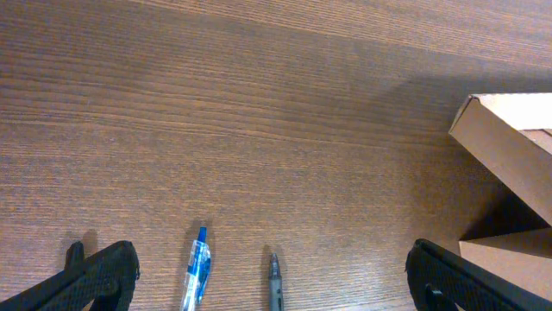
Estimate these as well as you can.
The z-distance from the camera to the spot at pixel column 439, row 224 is 10.2 inches.
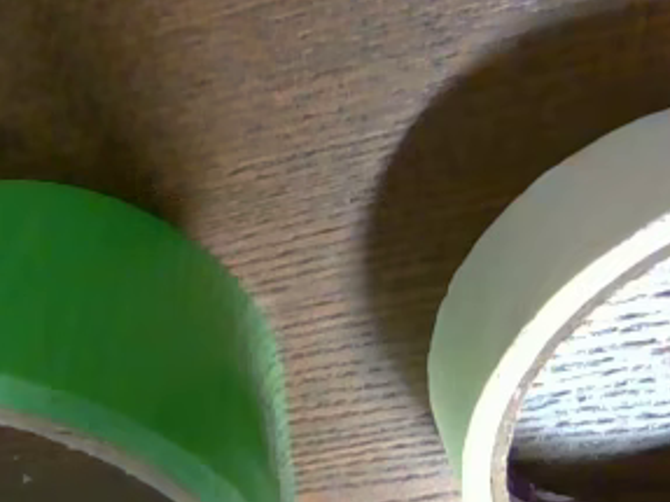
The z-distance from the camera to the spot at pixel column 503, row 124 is 4.7 inches.
